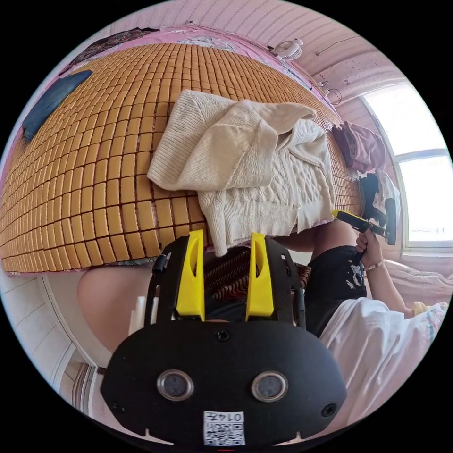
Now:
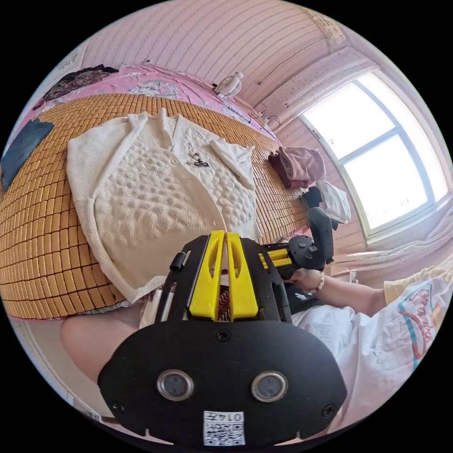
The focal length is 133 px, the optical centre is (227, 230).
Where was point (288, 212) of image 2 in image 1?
[346, 192]
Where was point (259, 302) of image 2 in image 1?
on the gripper
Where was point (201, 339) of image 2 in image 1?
on the gripper
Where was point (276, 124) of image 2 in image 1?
[336, 98]
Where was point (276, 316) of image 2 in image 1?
on the gripper
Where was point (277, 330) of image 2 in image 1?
on the gripper
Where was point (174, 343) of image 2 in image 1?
on the gripper
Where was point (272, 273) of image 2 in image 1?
on the gripper
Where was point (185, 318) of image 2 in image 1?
on the gripper
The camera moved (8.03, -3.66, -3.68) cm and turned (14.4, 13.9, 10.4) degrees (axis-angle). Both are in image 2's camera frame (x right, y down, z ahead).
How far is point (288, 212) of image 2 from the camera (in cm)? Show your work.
In image 1: (346, 192)
Lens distortion: too large to triangulate
Depth by eye ≈ 65.8 cm
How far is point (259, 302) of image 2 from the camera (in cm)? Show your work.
In image 1: it moves with the camera, so can't triangulate
Depth by eye ≈ 6.4 cm
